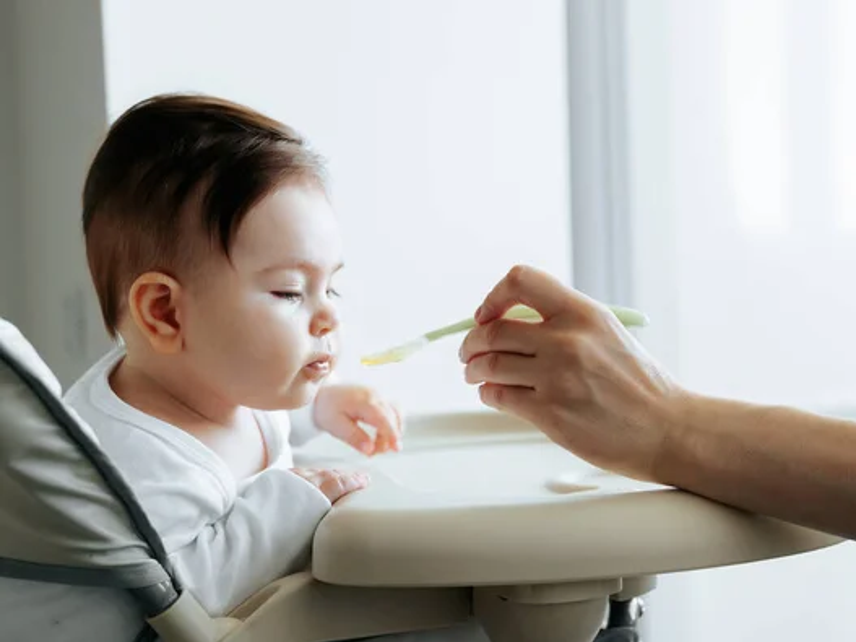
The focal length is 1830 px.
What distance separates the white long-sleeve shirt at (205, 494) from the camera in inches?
39.4

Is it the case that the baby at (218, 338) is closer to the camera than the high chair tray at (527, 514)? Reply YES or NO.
NO

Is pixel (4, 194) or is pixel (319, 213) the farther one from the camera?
pixel (4, 194)

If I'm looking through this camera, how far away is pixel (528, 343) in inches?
40.0

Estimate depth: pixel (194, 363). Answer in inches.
42.7

